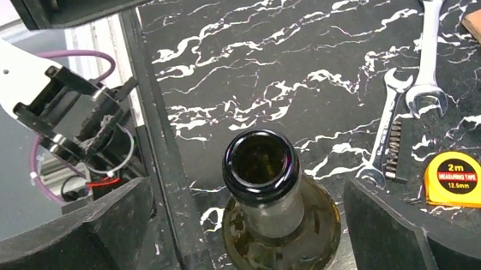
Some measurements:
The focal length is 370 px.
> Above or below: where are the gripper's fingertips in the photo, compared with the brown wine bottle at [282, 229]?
above
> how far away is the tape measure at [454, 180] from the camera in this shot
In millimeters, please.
384
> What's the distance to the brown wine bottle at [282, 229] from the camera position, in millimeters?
177
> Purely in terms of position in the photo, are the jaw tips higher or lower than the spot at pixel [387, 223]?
higher
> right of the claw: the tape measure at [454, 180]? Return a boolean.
true
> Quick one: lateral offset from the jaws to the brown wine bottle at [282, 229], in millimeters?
right: 22
